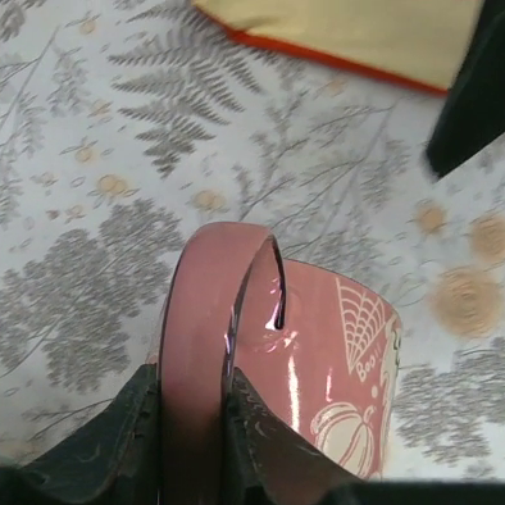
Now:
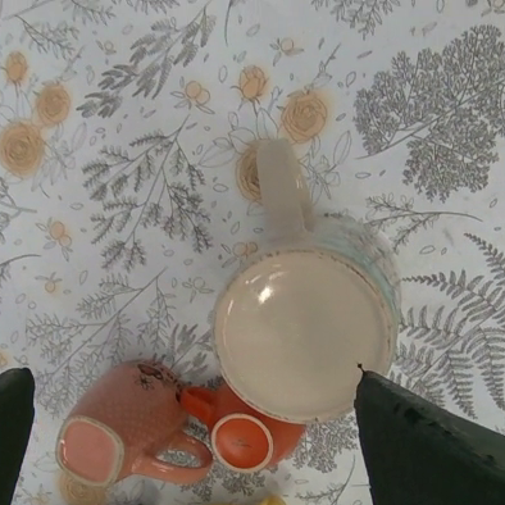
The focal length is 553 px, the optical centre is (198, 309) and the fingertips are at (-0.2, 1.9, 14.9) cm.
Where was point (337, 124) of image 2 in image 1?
out of view
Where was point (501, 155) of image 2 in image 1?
[131, 332]
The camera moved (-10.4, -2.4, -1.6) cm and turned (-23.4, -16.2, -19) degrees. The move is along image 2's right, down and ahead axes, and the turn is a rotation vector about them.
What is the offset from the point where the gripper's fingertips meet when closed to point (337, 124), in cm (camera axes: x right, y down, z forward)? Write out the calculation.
In image 1: out of view, so can't triangulate
Estimated depth: about 33.2 cm
Right of the camera = (x - centre x) * depth / focal length = (337 - 198) * 33.2 / 553 = 8.3 cm
Down from the camera = (y - centre y) * depth / focal length = (124 - 309) * 33.2 / 553 = -11.1 cm
Offset = (right, down, depth) - fingertips = (8.3, -11.1, 33.2) - (-0.2, 1.9, 14.9) = (8.5, -13.0, 18.3) cm
Would the fingertips close on that exact spot? no
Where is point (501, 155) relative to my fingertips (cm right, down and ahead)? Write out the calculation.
In image 1: (131, 332)
Lens distortion: small
Corrected for the turn = (131, 332) rotated by (23.4, 16.2, 19) degrees = (325, 101)
Disparity in x = 325 - 501 = -176 px
Pixels from centre = 325 - 198 = 127 px
Depth = (focal length * move right - pixels from centre * move ahead) / disparity = (553 * (-10.4) - 127 * (-1.6)) / (-176) = (-5751.2 - (-203.2)) / (-176) = -5548 / (-176) = 31.5 cm
Right of the camera: about 17.5 cm
Down from the camera: about -8.9 cm
Offset = (right, down, depth) - fingertips = (17.5, -8.9, 31.5) - (-0.2, 1.9, 14.9) = (17.7, -10.8, 16.6) cm
Would the fingertips close on that exact spot? no
